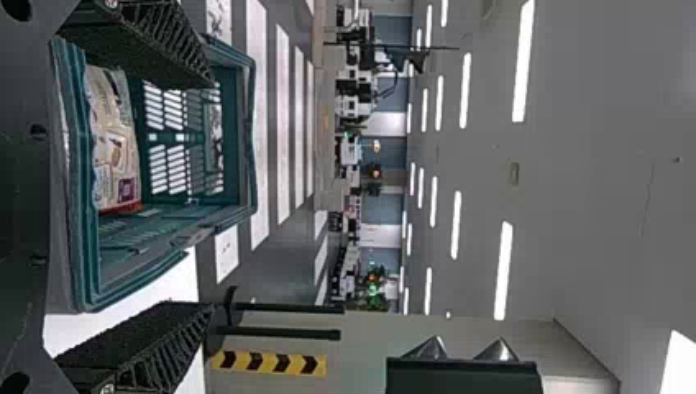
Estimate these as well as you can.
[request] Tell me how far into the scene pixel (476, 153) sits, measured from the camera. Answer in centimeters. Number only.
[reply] 549.5
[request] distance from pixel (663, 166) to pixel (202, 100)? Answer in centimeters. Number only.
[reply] 247.1
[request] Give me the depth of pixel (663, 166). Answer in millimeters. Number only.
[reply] 1974
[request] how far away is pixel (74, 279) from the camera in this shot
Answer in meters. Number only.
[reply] 0.199
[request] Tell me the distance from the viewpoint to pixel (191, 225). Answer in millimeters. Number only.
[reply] 366
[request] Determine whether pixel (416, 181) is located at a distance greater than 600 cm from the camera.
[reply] yes
